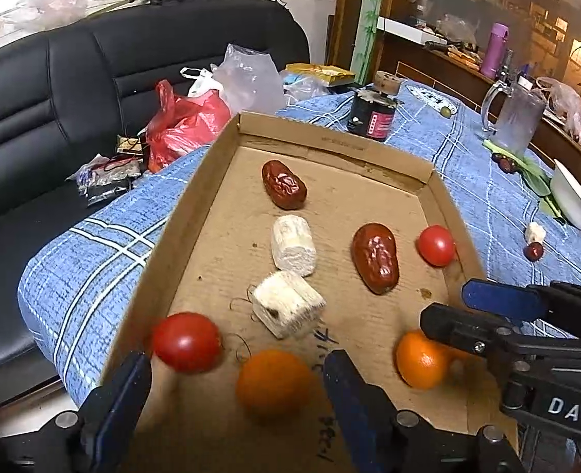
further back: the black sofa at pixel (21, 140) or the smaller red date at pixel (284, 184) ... The black sofa.
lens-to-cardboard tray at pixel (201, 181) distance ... 21 centimetres.
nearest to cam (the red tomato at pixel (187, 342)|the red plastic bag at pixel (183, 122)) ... The red tomato.
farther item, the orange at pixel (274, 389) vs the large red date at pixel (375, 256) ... The large red date.
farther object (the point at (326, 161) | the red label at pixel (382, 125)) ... The red label at pixel (382, 125).
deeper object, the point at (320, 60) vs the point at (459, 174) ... The point at (320, 60).
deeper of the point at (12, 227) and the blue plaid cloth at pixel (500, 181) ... The point at (12, 227).
